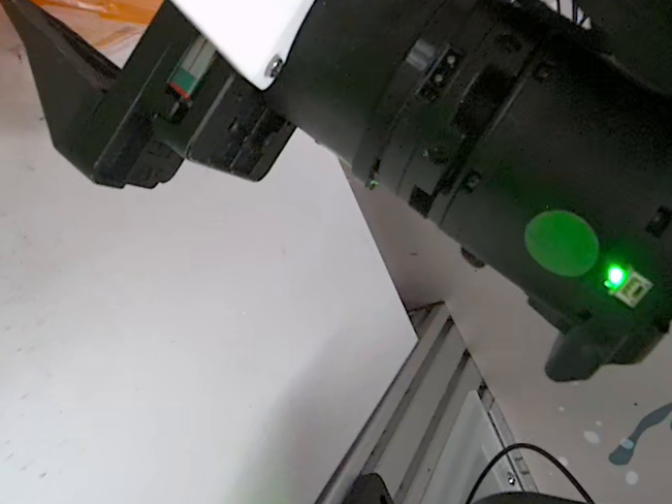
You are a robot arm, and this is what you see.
<question>30 centimetres — is pixel (63, 137) closer than that to the camera? Answer yes or no.</question>
<answer>Yes.</answer>
<question>When you look at this photo, can you tell me which of the two, pixel (571, 106) or pixel (529, 432), is positioned farther away from the camera that took it?</question>
<answer>Pixel (529, 432).</answer>
<question>Check the photo: how much farther is pixel (326, 297) than pixel (186, 490) (cm)?</question>
<answer>15 centimetres.</answer>
